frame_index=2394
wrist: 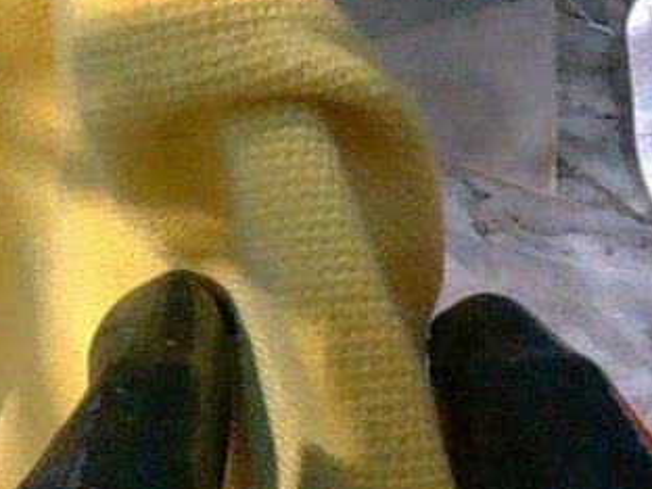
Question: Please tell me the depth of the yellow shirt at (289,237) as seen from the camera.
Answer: 7.4 cm

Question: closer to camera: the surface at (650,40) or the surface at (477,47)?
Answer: the surface at (650,40)

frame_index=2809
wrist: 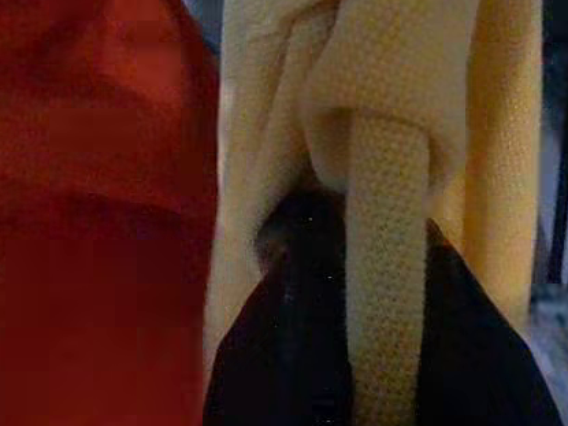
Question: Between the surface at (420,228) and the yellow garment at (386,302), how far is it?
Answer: 0.9 cm

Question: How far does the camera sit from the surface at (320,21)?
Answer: 6.9 cm

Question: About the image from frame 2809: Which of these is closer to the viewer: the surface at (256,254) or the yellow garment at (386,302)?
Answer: the yellow garment at (386,302)

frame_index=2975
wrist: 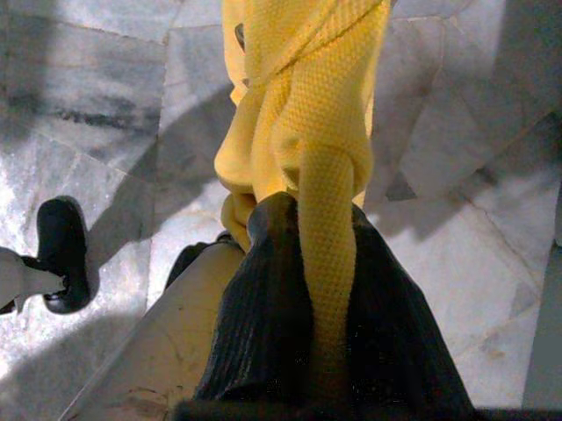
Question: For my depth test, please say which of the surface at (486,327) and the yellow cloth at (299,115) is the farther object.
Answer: the surface at (486,327)

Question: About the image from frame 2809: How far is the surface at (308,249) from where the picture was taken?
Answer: 6.7 cm

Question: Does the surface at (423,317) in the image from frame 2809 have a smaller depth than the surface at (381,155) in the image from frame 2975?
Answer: yep

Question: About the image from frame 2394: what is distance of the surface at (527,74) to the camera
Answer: 111.6 cm

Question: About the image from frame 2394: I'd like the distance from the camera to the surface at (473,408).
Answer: 6.9 cm

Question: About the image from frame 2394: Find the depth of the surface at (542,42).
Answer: 114.8 cm

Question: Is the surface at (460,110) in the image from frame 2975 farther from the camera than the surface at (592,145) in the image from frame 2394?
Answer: nope

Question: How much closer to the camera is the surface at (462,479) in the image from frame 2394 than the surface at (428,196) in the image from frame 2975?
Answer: 57.1 cm

